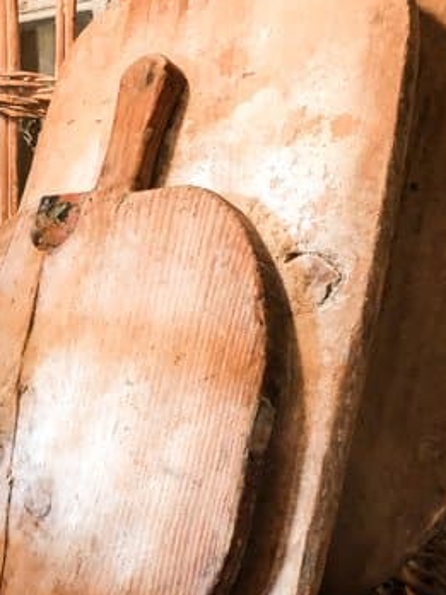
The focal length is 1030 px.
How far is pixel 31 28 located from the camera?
1.17 m

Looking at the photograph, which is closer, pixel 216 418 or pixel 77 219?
pixel 216 418

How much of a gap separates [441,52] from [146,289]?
265 mm

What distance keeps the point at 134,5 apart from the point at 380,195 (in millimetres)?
303

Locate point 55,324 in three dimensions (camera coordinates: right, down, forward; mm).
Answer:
(-112, 18, 683)

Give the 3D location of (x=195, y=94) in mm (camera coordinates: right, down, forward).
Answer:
(-19, -144, 724)

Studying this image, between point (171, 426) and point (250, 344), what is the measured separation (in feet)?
0.22

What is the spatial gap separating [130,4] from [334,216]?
0.96 ft

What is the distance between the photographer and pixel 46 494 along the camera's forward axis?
2.09ft

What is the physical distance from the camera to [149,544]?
58 centimetres

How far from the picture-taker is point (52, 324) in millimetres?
685

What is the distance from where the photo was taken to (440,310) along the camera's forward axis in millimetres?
682

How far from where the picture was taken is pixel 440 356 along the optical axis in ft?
2.22

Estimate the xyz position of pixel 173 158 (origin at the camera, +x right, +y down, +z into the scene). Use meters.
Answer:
(-0.03, -0.10, 0.72)

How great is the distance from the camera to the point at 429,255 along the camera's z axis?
69cm

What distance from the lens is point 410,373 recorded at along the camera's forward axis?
678mm

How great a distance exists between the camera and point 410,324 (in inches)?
27.0

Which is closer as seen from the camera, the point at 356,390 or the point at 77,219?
the point at 356,390

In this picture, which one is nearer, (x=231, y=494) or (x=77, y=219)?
(x=231, y=494)

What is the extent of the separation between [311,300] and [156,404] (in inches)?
4.4
